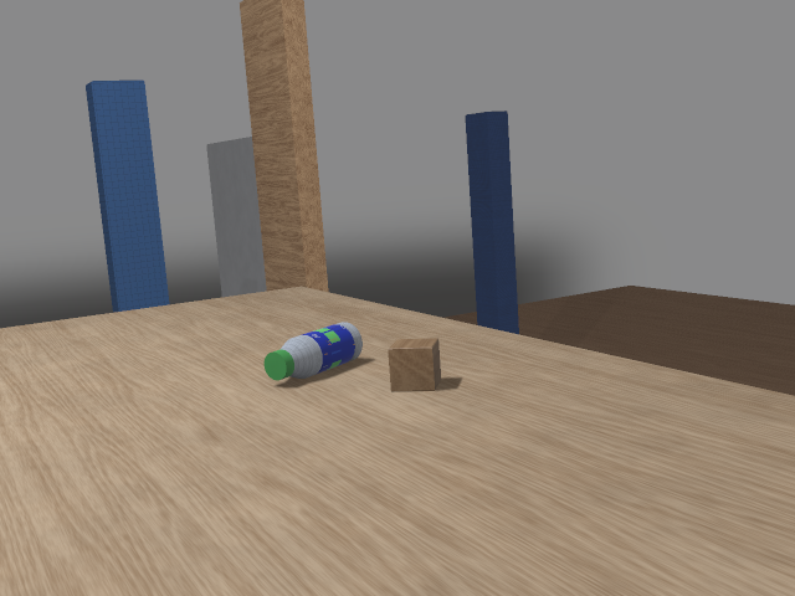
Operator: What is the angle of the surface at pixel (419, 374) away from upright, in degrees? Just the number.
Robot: 0
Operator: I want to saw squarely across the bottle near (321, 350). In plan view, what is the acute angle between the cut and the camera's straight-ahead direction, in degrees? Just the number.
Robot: 57
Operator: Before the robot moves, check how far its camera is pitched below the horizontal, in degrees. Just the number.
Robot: 9
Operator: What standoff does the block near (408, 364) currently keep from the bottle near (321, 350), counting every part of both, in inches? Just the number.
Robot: 3.4
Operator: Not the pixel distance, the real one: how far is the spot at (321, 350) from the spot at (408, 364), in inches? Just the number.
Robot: 4.9
